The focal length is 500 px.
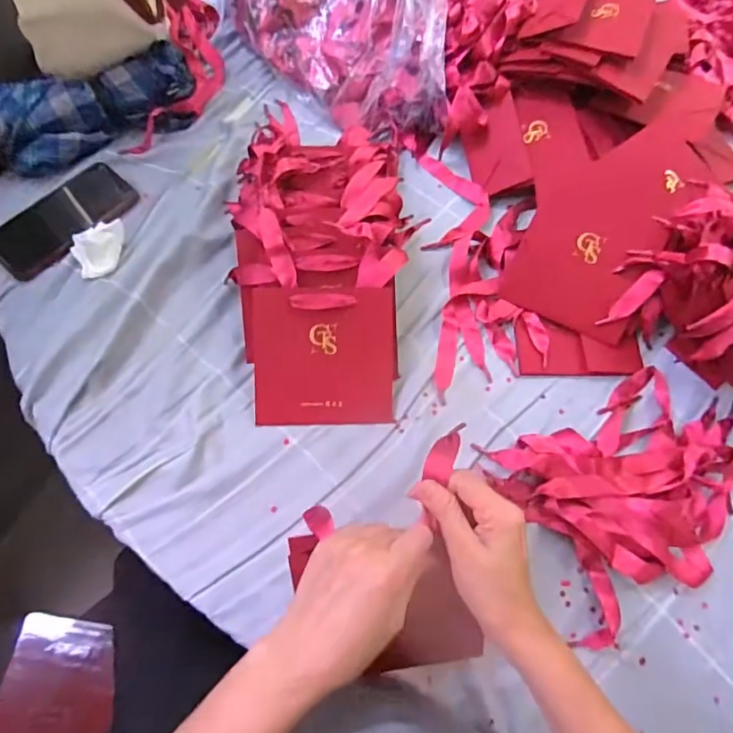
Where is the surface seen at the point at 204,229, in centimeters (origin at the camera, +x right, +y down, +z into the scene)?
(-18.7, -15.8, 57.7)

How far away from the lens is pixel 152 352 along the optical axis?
1.739ft

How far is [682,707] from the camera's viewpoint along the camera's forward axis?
445 mm

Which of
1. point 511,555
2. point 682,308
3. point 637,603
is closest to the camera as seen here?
point 511,555

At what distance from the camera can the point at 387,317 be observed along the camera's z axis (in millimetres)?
513

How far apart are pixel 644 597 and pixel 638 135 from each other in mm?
518

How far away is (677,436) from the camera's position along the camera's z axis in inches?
20.71

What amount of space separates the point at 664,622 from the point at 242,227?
55.7cm

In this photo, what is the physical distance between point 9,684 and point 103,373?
1.754 feet

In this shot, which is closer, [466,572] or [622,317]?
[466,572]

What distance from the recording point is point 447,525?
0.354 m

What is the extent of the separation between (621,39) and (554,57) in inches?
3.07

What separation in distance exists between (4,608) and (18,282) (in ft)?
1.783

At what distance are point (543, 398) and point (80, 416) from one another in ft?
1.561

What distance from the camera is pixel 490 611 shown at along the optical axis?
325mm

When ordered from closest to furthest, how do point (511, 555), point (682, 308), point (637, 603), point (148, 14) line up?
point (511, 555) < point (637, 603) < point (682, 308) < point (148, 14)

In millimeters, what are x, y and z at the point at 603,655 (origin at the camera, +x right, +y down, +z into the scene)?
(211, 258, 456)

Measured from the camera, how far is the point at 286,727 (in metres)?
0.288

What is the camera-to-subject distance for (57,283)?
55.7cm

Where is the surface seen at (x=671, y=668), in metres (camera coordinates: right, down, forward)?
(0.273, 0.270, 0.457)

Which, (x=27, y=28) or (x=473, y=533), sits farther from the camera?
(x=27, y=28)

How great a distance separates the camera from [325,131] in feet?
2.109
